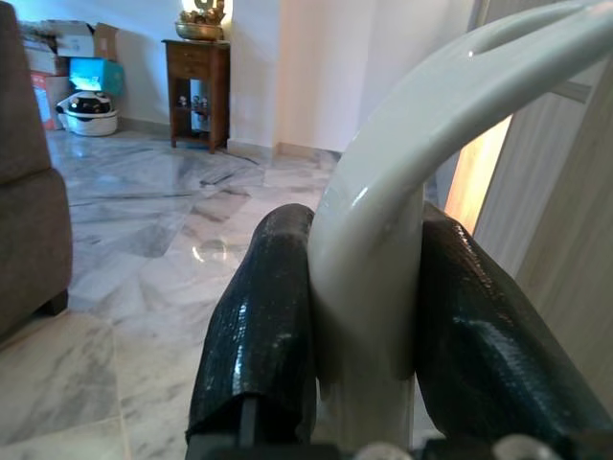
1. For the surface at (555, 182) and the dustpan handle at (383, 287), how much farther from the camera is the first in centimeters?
63.8 cm.
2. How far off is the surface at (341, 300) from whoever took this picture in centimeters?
6.3 cm.
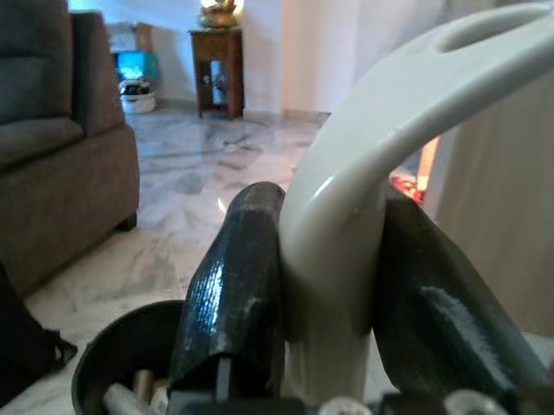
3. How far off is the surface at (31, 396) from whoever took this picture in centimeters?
87.9 cm.
